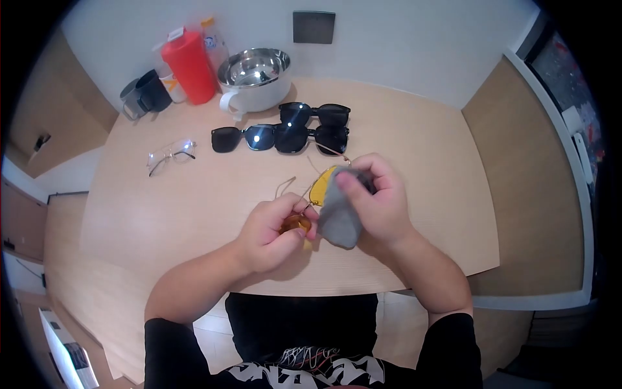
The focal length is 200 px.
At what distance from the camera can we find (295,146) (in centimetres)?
36.8

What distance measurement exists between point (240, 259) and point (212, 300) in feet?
0.327

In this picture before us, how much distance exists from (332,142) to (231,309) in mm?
522

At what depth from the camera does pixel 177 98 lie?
1.280ft

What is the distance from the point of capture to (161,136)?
38.4 centimetres

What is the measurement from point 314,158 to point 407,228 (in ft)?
0.709

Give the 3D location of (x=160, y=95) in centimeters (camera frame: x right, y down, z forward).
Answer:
(-38.2, -29.5, 36.1)

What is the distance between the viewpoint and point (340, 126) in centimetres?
37.6

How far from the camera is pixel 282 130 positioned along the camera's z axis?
1.246 feet

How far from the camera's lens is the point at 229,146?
1.213ft

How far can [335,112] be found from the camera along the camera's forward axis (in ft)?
1.234

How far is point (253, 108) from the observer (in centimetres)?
38.2

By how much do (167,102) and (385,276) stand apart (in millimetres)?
657

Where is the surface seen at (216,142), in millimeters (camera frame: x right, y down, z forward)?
(-184, -135, 370)

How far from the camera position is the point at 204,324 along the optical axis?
0.973 m

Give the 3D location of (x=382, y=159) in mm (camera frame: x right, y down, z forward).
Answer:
(91, -56, 218)

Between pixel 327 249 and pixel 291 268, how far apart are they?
6.8 centimetres
